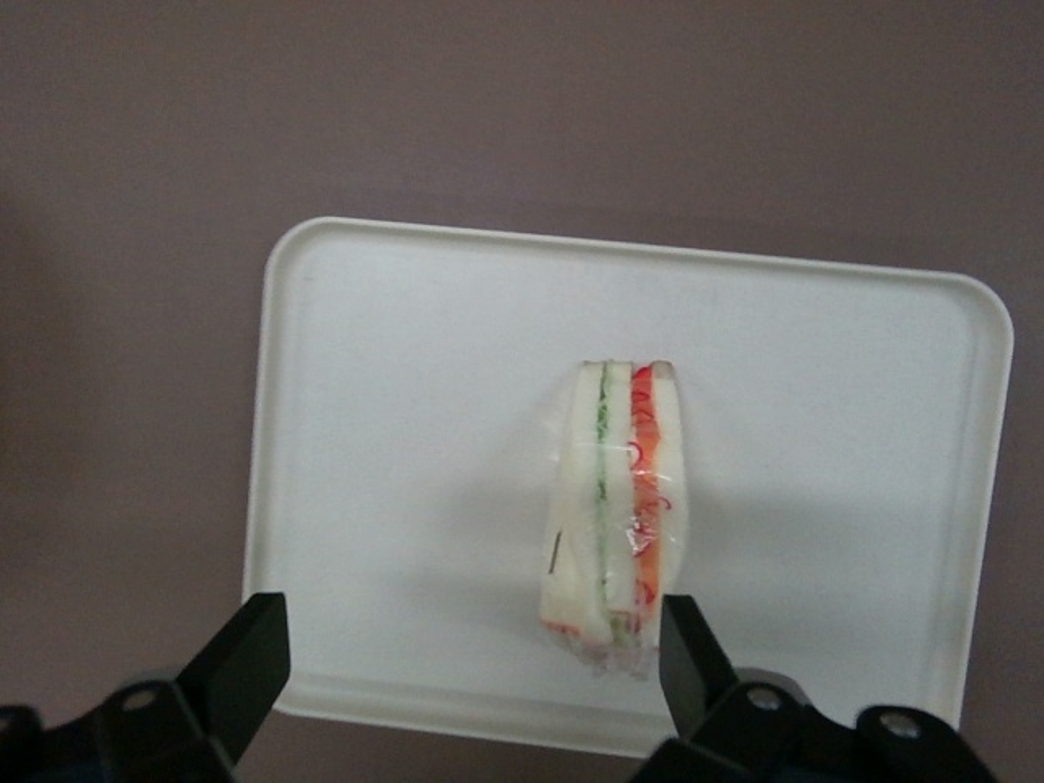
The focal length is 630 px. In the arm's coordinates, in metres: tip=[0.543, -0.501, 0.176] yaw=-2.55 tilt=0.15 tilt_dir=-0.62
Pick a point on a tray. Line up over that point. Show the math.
Tray: pixel (410, 393)
Going straight down, the gripper lands at: (519, 491)
Error right in the image ≈ -0.058 m
Error up in the image ≈ 0.052 m
Image right, in the arm's axes = (cos(yaw), sin(yaw)) = (cos(-2.55), sin(-2.55)) = (-0.830, -0.558)
Image up, in the arm's axes = (-sin(yaw), cos(yaw)) = (0.558, -0.830)
Move = error right × image right + error up × image up = -0.058 × (-0.830, -0.558) + 0.052 × (0.558, -0.830) = (0.077, -0.011) m
Target = tip + move = (0.543, -0.501) + (0.077, -0.011) = (0.620, -0.512) m
Length of the move = √(0.077² + (-0.011)²) = 0.078 m
Lined up to begin with (within 0.02 m)? 0.078 ≥ 0.02, so no
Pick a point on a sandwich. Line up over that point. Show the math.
Sandwich: pixel (620, 519)
Going straight down, the gripper lands at: (519, 491)
Error right in the image ≈ 0.046 m
Error up in the image ≈ -0.001 m
Image right, in the arm's axes = (cos(yaw), sin(yaw)) = (cos(-2.55), sin(-2.55)) = (-0.830, -0.558)
Image up, in the arm's axes = (-sin(yaw), cos(yaw)) = (0.558, -0.830)
Move = error right × image right + error up × image up = 0.046 × (-0.830, -0.558) + (-0.001) × (0.558, -0.830) = (-0.039, -0.025) m
Target = tip + move = (0.543, -0.501) + (-0.039, -0.025) = (0.504, -0.526) m
Length of the move = √((-0.039)² + (-0.025)²) = 0.046 m
Lined up to begin with (within 0.02 m)? 0.046 ≥ 0.02, so no
